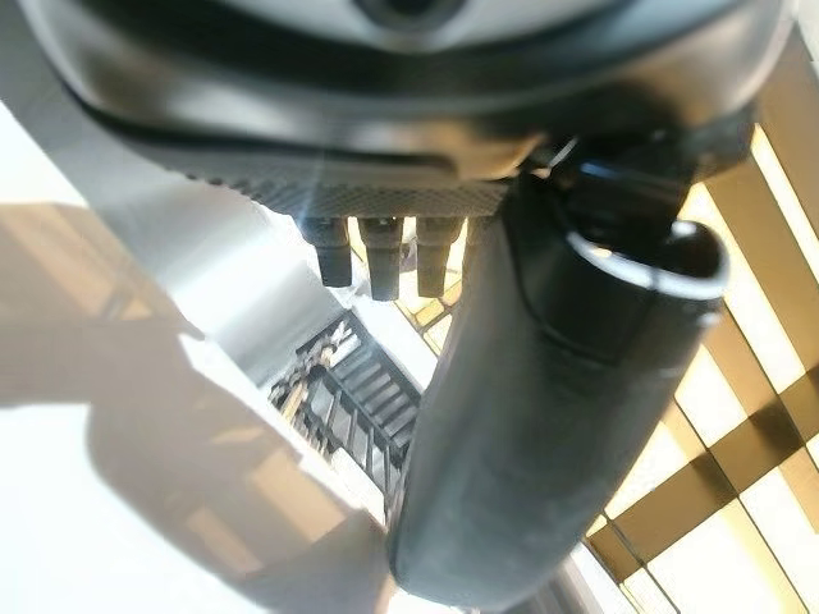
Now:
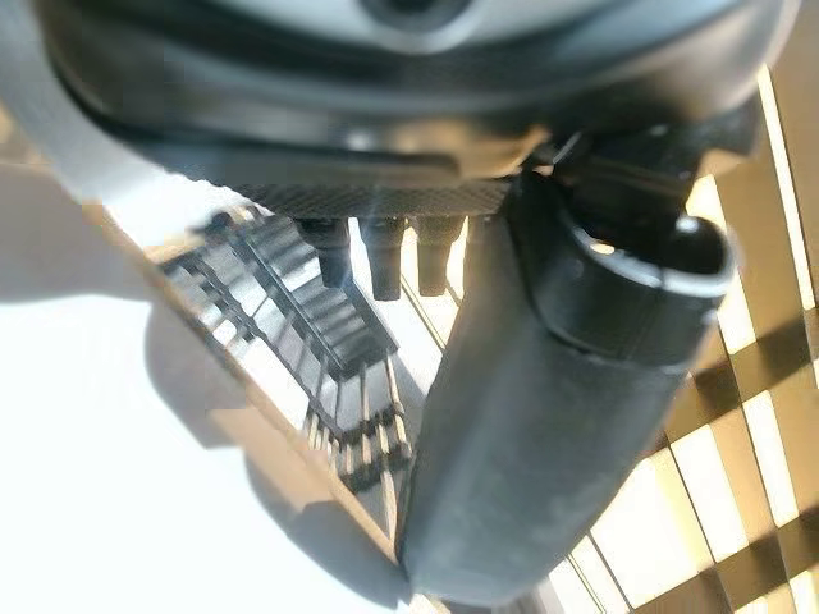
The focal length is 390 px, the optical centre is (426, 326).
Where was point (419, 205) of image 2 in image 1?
on the gripper
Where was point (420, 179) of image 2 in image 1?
on the gripper
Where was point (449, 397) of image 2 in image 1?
on the gripper
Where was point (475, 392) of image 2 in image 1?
on the gripper
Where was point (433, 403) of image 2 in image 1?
on the gripper
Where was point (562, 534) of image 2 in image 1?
on the gripper
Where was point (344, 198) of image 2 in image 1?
on the gripper
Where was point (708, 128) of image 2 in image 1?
on the gripper
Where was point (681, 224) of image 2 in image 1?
on the gripper
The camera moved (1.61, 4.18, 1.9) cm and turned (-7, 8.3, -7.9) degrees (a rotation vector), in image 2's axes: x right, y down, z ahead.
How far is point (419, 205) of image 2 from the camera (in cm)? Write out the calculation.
Match in image 1: it moves with the camera, so can't triangulate
Depth ≈ 7.6 cm
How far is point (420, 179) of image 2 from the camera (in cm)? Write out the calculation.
Match in image 1: it moves with the camera, so can't triangulate
Depth ≈ 6.0 cm
